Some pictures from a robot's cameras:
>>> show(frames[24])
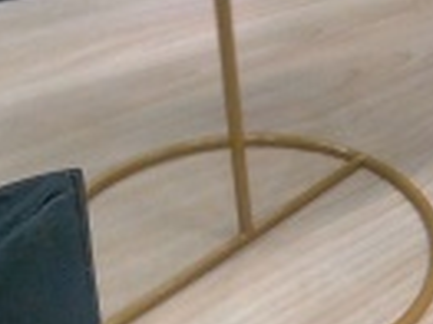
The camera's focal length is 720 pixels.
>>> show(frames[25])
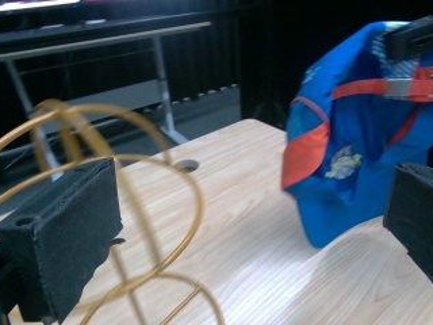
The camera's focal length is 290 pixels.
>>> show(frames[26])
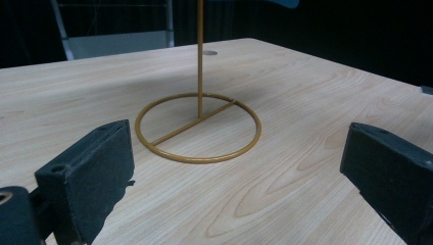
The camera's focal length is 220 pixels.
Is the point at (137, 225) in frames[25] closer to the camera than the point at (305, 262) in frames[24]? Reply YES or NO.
NO.
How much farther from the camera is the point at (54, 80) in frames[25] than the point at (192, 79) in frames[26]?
128 cm.
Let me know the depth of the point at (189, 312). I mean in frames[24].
~26 cm.
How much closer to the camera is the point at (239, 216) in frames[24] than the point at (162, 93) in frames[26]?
7 cm.
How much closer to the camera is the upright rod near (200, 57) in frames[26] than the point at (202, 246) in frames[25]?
17 cm.
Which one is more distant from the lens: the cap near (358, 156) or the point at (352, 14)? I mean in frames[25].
The point at (352, 14).
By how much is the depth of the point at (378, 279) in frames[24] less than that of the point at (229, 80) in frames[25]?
240 cm.
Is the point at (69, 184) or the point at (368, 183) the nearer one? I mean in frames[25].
The point at (69, 184).
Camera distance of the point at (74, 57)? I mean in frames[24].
~47 cm.
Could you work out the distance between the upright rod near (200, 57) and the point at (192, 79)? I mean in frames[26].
~18 cm.
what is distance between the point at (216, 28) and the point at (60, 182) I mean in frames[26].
~272 cm.
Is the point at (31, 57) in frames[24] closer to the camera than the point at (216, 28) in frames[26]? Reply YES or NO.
YES.
